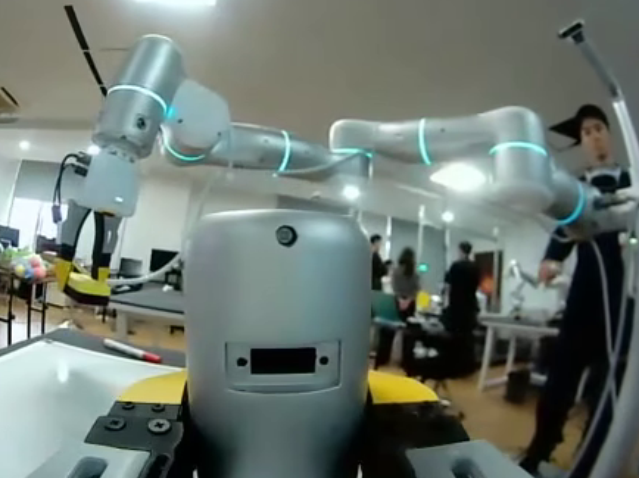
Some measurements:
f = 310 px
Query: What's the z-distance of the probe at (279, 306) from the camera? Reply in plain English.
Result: Roughly 0.07 metres from the viewpoint.
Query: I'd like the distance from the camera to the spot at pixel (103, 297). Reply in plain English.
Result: The spot at pixel (103, 297) sits about 0.33 metres away.
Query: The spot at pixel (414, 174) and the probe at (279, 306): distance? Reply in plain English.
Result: 4.50 metres
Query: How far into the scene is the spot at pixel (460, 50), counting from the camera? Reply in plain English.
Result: 1.85 metres from the camera.
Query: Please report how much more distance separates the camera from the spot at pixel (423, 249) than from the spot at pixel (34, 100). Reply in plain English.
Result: 2.63 metres behind.
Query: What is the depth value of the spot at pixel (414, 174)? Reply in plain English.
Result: It's 4.25 metres away.
